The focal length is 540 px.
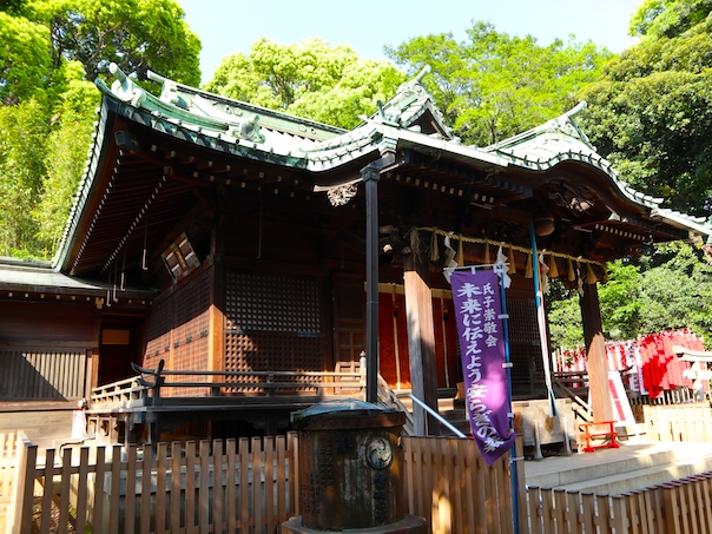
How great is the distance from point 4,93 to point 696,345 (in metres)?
29.0

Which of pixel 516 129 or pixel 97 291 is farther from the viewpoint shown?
pixel 516 129

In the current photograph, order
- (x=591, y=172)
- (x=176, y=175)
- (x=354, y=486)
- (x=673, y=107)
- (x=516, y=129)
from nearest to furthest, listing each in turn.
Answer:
(x=354, y=486) → (x=176, y=175) → (x=591, y=172) → (x=673, y=107) → (x=516, y=129)

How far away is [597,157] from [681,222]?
2877mm

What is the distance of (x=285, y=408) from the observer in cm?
849

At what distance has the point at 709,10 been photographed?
2597 centimetres

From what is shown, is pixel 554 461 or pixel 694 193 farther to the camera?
pixel 694 193

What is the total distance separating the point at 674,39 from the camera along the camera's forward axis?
24.6m

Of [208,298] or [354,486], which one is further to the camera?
[208,298]

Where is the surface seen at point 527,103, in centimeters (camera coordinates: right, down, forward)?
(892, -852, 2808)

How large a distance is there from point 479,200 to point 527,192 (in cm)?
76

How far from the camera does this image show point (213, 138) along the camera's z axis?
6.95 m

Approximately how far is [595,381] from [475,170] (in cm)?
546

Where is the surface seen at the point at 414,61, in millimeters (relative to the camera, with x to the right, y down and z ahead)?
(3512, -12322, 32586)

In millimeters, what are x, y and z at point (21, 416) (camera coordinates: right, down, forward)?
(-7597, 3405, 12537)

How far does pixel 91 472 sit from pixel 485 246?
7139mm

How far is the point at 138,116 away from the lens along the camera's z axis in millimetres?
6294

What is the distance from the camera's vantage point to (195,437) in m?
10.4

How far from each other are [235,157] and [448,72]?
1047 inches

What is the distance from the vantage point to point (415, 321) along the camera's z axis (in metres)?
8.09

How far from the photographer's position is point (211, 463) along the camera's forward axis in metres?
5.53

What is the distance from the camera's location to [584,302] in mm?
11381

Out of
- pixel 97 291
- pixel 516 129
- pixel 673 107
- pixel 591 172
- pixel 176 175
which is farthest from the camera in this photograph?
pixel 516 129
